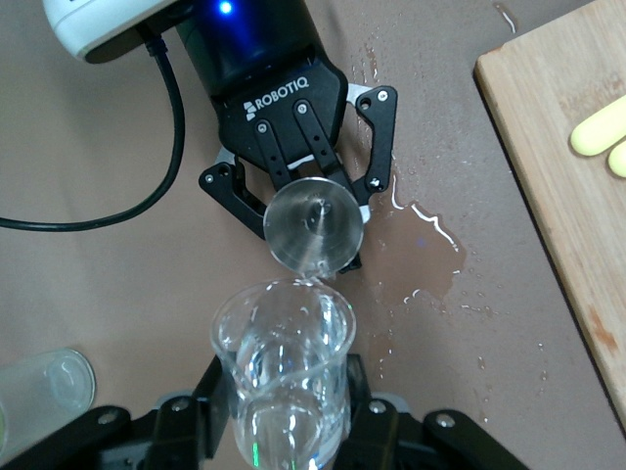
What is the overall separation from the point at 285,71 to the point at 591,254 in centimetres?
22.0

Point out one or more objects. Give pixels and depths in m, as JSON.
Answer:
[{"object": "puddle", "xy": [416, 245], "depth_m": 0.286}, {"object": "metal cup", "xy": [313, 222], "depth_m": 0.180}]

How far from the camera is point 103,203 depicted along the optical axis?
1.192ft

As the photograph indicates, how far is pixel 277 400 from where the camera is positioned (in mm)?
133

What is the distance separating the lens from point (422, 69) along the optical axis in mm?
284

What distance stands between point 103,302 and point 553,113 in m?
0.41

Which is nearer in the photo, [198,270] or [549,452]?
[549,452]

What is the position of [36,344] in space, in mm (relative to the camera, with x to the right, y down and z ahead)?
(-287, 111, 386)

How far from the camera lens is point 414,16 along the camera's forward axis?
28.5 centimetres

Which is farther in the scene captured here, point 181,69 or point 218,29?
point 181,69

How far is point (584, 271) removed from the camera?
0.792ft

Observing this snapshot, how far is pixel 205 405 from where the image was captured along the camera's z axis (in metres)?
0.12

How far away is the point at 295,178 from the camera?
0.641 ft

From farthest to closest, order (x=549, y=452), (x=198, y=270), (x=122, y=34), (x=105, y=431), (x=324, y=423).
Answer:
(x=198, y=270), (x=549, y=452), (x=122, y=34), (x=324, y=423), (x=105, y=431)

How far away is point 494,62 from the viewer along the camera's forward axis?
25.5 centimetres

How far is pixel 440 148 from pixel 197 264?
0.738ft

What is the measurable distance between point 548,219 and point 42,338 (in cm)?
46.8

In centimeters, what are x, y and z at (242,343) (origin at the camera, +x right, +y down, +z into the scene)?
(-2.8, 4.1, 14.5)
